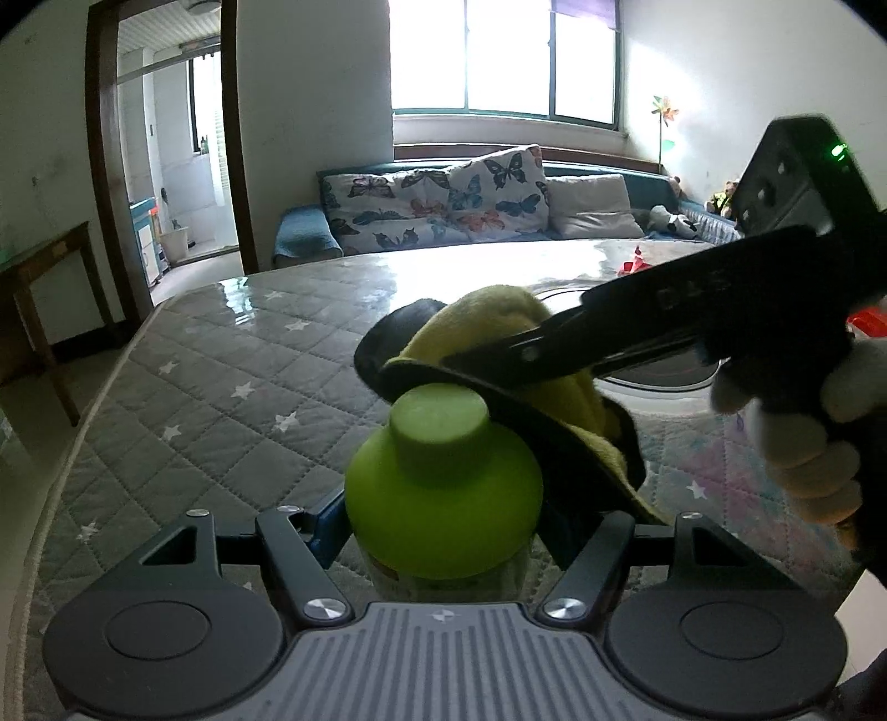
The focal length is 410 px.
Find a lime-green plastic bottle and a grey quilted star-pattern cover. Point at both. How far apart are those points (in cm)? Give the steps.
Lime-green plastic bottle: pixel (444, 486), depth ≈ 10.3 cm
Grey quilted star-pattern cover: pixel (235, 406), depth ≈ 30.2 cm
Offset in the image plane ≈ 16.9 cm
Depth offset = 30.2 − 10.3 = 19.9 cm
Total distance = √(offset in the image plane² + depth offset²) = √(16.9² + 19.9²) = 26.1 cm
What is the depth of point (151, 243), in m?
2.400
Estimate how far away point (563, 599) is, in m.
0.064
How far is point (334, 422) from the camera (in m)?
0.286
